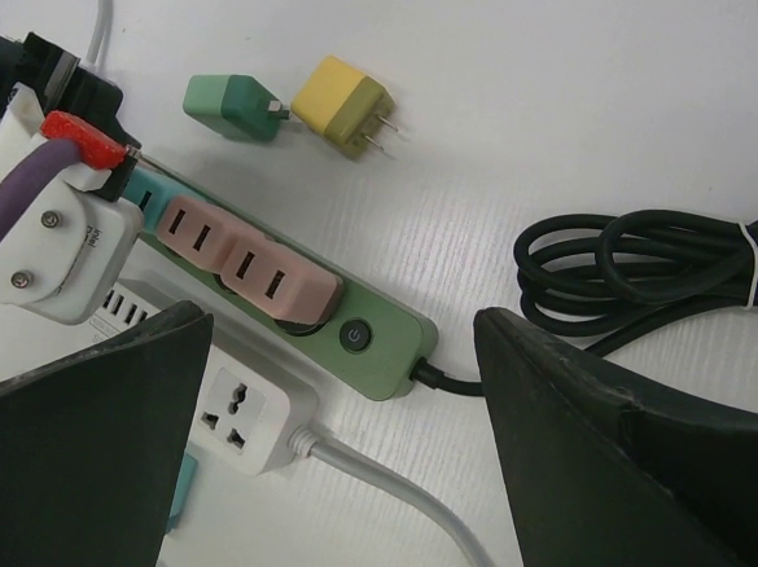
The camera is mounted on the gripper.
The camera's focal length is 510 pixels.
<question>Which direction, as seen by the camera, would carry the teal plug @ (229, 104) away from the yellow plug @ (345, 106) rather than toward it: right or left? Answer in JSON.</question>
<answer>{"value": "left"}</answer>
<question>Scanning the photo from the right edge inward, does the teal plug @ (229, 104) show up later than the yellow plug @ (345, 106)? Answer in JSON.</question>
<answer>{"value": "yes"}</answer>
